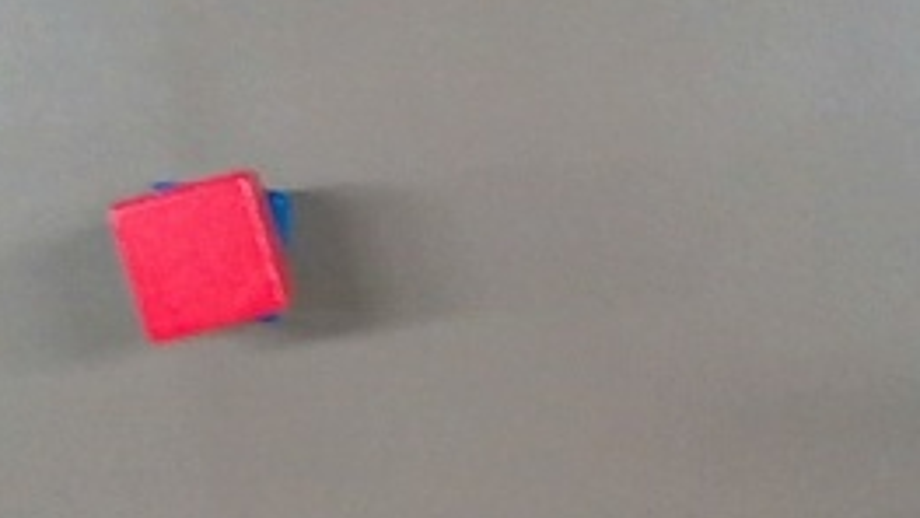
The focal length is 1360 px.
Give the depth of the red block relative to the camera.
A. 405 cm B. 47 cm C. 96 cm D. 197 cm
=> B. 47 cm
Edge to edge, how wide is the red block?
A. 5 cm B. 3 cm C. 1 cm
=> A. 5 cm
